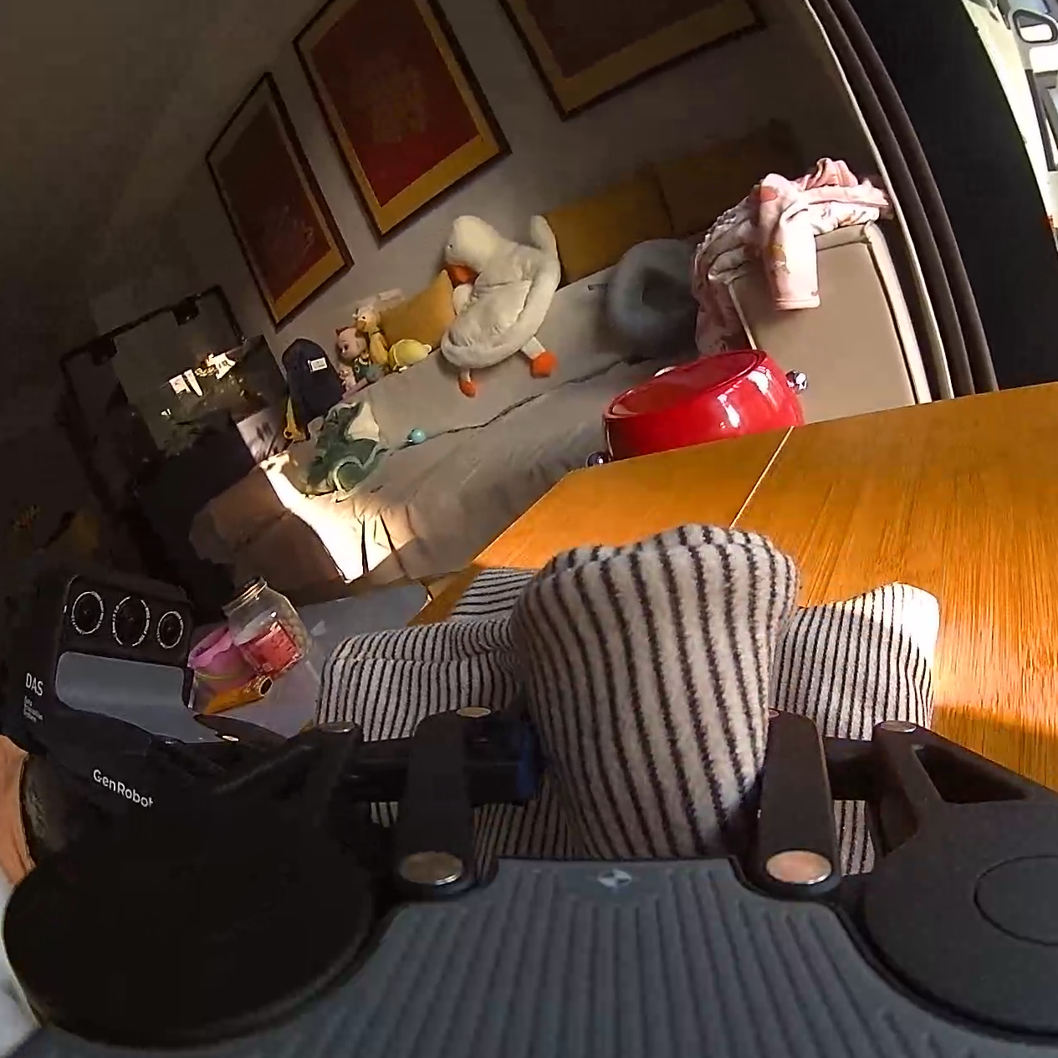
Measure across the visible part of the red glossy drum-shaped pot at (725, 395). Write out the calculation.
True size ≈ 23.6 cm
Edge pixels: (604, 419), (793, 383)
Apparent size = sqrt((793 - 604)^2 + (419 - 383)^2) = 192 px
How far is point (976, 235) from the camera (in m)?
1.03
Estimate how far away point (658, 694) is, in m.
0.09
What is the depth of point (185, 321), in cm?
258.5
